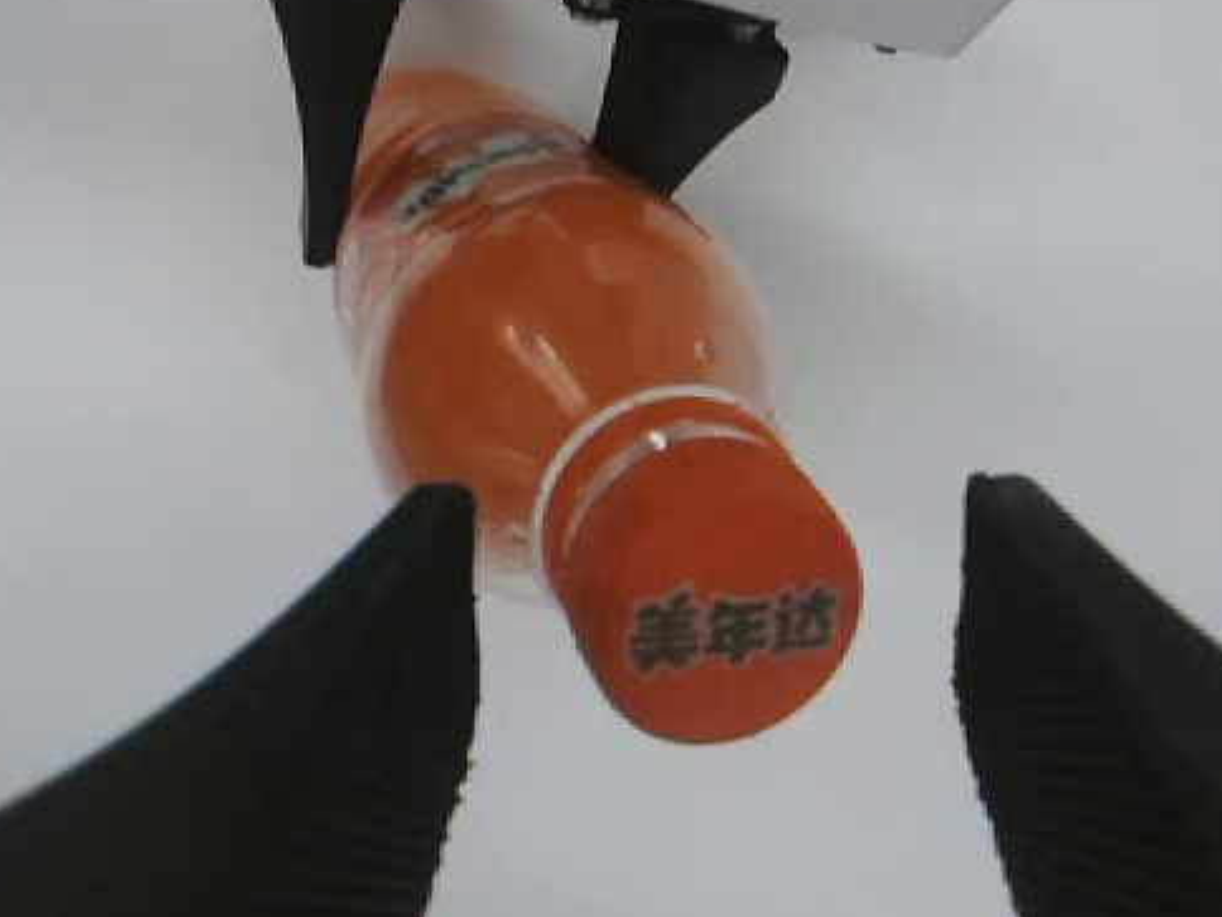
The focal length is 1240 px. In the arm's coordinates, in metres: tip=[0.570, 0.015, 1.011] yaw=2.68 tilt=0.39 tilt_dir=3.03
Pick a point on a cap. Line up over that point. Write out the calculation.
Cap: pixel (718, 594)
Going straight down, the gripper lands at: (728, 580)
Offset right in the picture ≈ -0.002 m
Offset up in the picture ≈ -0.001 m
Picture right, in the arm's axes = (cos(yaw), sin(yaw)) = (cos(2.68), sin(2.68)) = (-0.895, 0.445)
Picture up, in the arm's axes = (-sin(yaw), cos(yaw)) = (-0.445, -0.895)
Move = offset right × picture right + offset up × picture up = -0.002 × (-0.895, 0.445) + (-0.001) × (-0.445, -0.895) = (0.002, 0.000) m
New position = tip + move = (0.570, 0.015) + (0.002, 0.000) = (0.572, 0.015) m
Distance to move = √(0.002² + 0.000²) = 0.002 m
Lined up before moving (within 0.02 m)? 0.002 < 0.02, so yes
